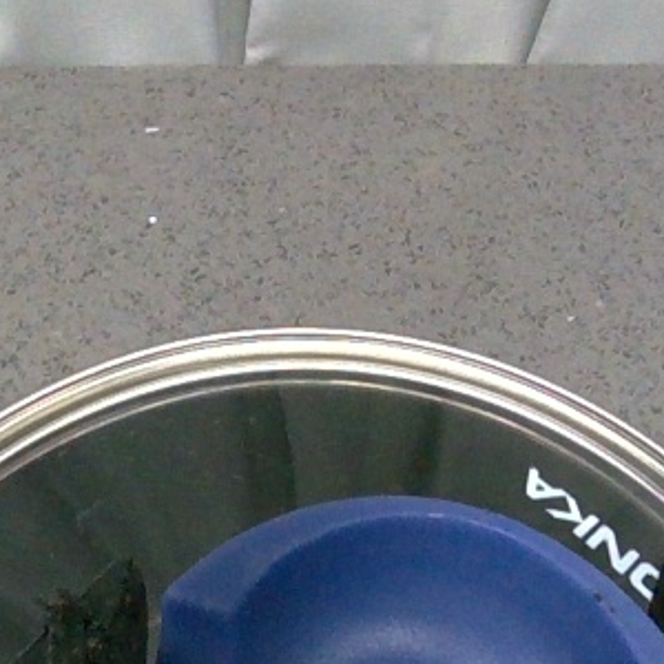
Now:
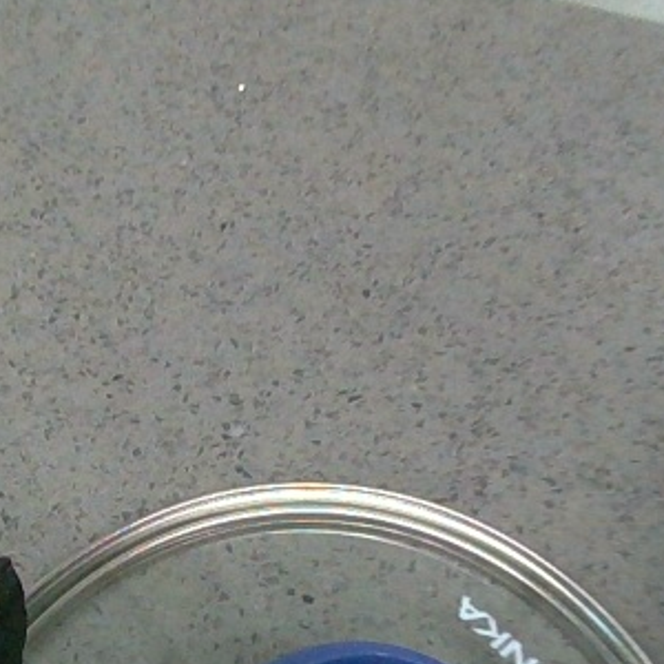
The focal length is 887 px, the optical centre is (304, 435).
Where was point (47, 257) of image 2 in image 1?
out of view
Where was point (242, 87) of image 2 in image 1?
out of view
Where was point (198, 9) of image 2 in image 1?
out of view
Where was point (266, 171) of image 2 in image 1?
out of view
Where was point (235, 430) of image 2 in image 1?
out of view
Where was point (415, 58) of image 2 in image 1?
out of view
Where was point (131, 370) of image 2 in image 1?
out of view
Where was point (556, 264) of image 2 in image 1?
out of view
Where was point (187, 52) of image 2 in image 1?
out of view
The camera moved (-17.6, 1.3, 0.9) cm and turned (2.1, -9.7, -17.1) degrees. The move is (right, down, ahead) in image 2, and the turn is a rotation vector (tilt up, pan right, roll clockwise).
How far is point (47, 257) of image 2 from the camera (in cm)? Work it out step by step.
Match in image 1: out of view, so can't triangulate
Estimated depth ≈ 26.0 cm
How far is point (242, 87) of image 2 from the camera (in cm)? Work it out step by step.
Match in image 1: out of view, so can't triangulate
Estimated depth ≈ 31.6 cm
